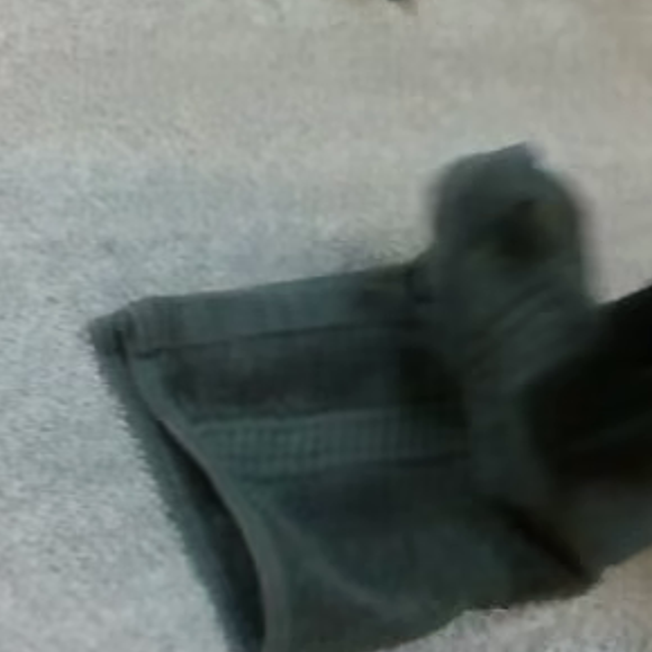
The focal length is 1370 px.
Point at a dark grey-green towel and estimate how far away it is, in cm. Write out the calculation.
Location: (365, 493)
Endpoints: (181, 523), (588, 348)
Size in the image = √((588 - 181)² + (523 - 348)²) = 443 px
True size ≈ 13.0 cm
Depth = focal length × true size / size in the image = 1370 × 13.0 / 443 = 40.2 cm
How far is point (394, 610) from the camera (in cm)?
41.7
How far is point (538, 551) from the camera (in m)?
0.459
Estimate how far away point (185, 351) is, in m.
0.422
